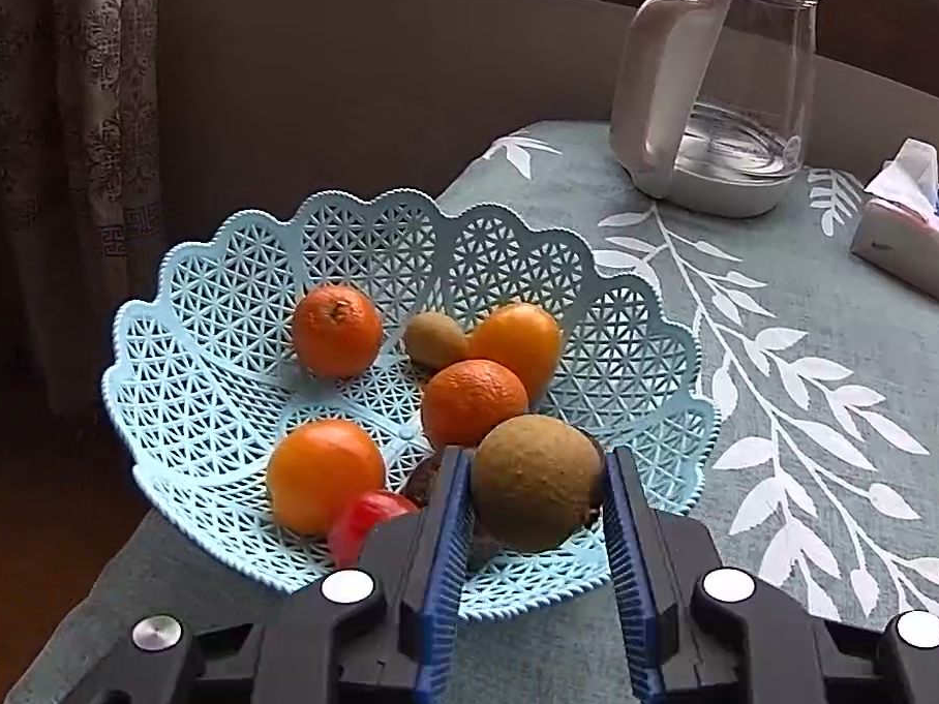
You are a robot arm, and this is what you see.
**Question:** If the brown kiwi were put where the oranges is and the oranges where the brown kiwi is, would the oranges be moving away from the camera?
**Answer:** No.

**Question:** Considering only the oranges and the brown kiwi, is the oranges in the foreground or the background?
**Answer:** The background.

